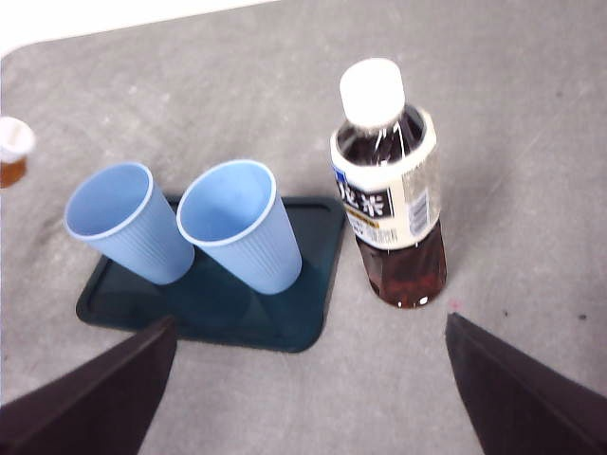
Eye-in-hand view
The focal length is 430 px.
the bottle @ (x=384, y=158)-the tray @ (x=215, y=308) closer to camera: bottle
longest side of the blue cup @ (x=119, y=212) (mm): 116
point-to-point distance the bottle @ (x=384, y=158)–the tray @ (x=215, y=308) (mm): 246
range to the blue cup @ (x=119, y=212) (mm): 403
